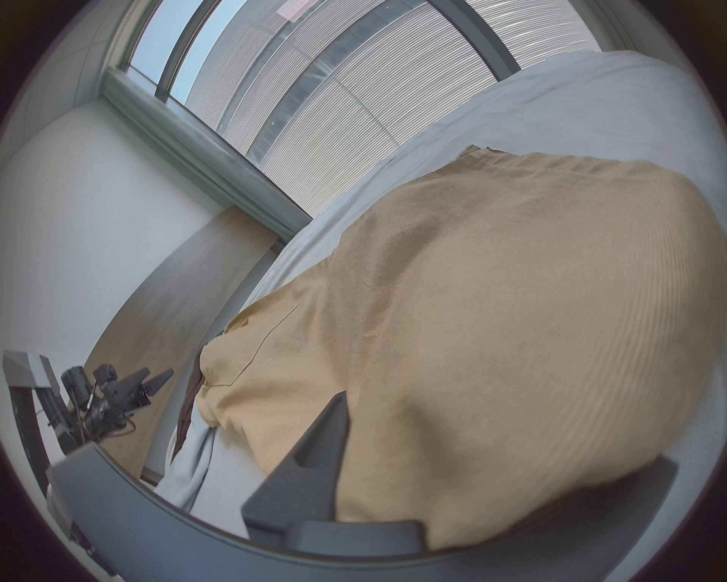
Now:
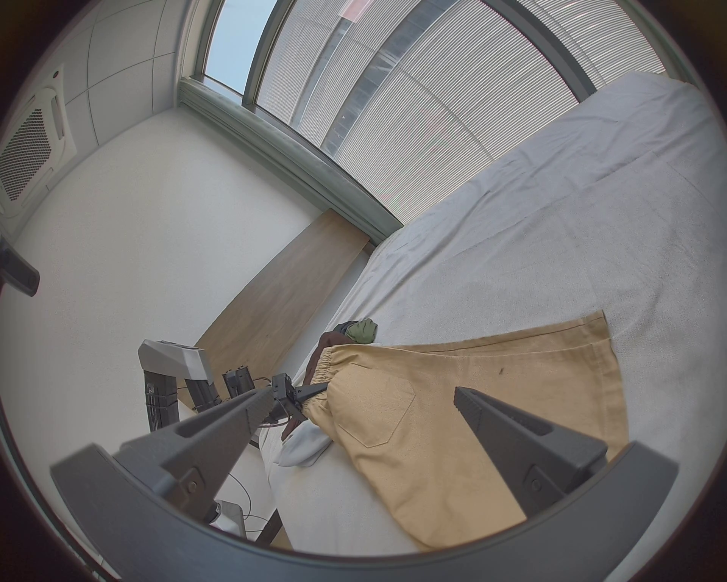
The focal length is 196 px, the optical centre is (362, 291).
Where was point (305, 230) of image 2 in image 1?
[202, 229]
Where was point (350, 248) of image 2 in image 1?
[254, 248]
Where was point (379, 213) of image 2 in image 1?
[286, 207]
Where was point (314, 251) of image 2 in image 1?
[210, 252]
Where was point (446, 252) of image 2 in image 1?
[337, 224]
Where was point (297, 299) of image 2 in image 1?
[189, 309]
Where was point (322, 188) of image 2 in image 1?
[224, 181]
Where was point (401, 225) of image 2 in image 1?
[311, 220]
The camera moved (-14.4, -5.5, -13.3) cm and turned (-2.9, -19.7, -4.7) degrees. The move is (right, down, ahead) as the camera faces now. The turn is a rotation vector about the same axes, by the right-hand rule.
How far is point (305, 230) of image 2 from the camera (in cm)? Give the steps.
Same point in image 1: (202, 229)
Lens distortion: too large to triangulate
Depth ≈ 124.7 cm
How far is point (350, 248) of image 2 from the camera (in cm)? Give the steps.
Same point in image 1: (254, 248)
Lens distortion: too large to triangulate
Depth ≈ 135.8 cm
